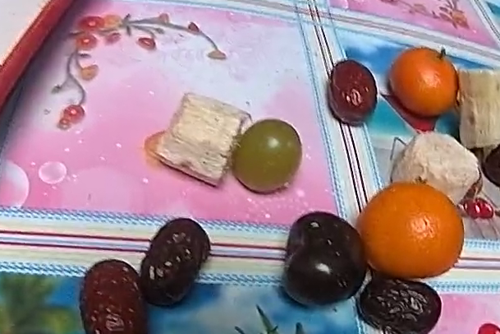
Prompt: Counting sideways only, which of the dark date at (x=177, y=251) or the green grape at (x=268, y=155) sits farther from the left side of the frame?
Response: the green grape

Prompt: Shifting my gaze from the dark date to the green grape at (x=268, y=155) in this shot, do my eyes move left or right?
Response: right

